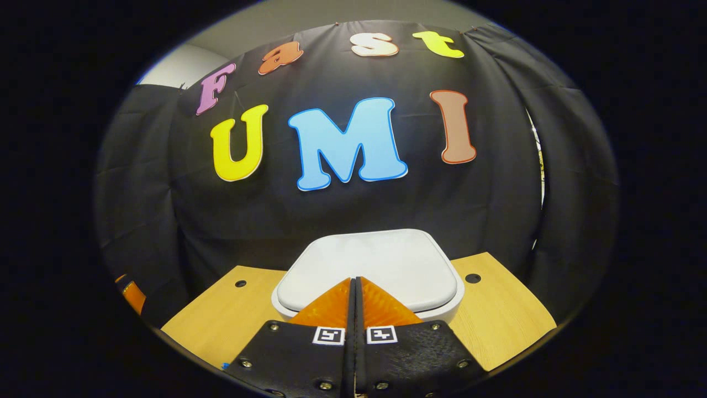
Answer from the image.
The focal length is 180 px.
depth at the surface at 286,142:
52.3 cm
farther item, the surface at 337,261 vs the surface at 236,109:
the surface at 236,109
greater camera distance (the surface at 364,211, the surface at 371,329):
the surface at 364,211
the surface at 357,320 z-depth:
8.3 cm
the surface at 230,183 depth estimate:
56.1 cm
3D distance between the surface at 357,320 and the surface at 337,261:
14.1 cm
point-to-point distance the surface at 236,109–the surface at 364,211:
69.9 cm
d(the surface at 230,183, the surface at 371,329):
71.9 cm
